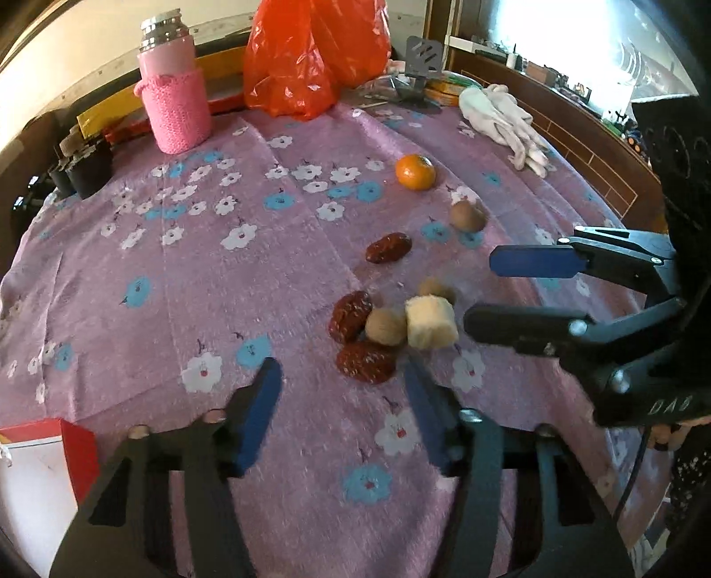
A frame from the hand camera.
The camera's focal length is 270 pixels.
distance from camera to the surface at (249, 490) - 9.9 cm
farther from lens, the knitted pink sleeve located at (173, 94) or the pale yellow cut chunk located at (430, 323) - the knitted pink sleeve
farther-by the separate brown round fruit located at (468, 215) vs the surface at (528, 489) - 13.2 cm
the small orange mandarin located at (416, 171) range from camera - 20.6 cm
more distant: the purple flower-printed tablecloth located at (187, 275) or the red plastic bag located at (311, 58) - the red plastic bag
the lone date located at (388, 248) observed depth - 16.9 cm
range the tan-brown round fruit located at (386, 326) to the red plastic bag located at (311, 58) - 31.0 cm
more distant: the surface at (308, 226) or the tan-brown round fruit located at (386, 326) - the surface at (308, 226)
